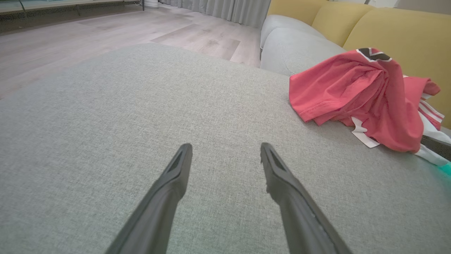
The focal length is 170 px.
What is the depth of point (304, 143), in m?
0.22
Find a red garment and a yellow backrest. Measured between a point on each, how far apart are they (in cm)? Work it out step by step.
Red garment: at (356, 86), depth ≈ 22.5 cm
Yellow backrest: at (409, 34), depth ≈ 77.1 cm
Offset in the image plane ≈ 83.2 cm
Depth offset = 77.1 - 22.5 = 54.6 cm
Distance = sqrt(offset in the image plane^2 + depth offset^2) = sqrt(83.2^2 + 54.6^2) = 99.5 cm
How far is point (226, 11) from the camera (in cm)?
313.1
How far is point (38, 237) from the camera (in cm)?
11.8
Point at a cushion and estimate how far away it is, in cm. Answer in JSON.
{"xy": [296, 49], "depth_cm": 75.9}
